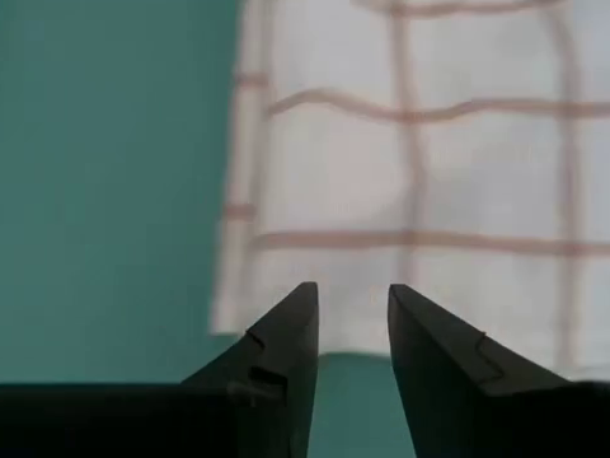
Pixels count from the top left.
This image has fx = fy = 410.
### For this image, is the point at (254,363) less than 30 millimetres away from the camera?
no

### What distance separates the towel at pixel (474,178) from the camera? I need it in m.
0.187 metres

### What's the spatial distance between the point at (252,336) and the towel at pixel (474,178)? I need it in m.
0.149 metres

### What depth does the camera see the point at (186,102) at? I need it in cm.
20.6 centimetres

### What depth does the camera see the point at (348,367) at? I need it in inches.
6.9 inches

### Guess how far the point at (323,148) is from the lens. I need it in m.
0.193 metres

